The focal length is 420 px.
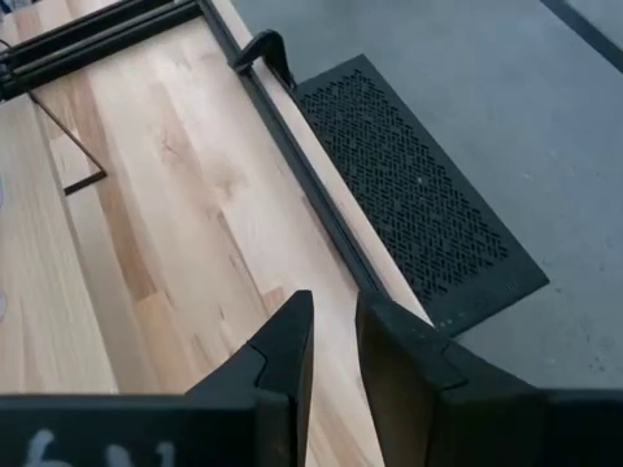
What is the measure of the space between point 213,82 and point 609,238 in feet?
4.20

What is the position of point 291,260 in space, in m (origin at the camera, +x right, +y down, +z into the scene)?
(-0.022, 0.029, 0.456)

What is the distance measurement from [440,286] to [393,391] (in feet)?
2.16

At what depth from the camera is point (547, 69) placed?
1555mm

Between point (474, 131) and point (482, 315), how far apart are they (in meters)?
0.97

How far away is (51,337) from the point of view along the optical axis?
0.29m

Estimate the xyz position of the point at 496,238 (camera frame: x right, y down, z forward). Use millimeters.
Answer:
(315, 8, 726)

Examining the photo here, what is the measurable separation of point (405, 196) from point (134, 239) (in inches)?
18.93

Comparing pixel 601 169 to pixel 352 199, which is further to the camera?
pixel 601 169

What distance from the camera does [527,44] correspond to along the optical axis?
1.60 meters

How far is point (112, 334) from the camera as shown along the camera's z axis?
0.44 meters

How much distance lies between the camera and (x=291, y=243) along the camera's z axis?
1.521 feet

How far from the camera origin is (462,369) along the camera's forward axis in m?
0.07

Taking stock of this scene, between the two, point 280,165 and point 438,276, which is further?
point 438,276

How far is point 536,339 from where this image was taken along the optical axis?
1.18m

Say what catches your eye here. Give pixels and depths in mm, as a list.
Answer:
- black perforated plate (418, 195): 768 mm

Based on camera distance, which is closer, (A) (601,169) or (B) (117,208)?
(B) (117,208)

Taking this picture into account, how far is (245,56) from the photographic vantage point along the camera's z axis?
0.54 metres
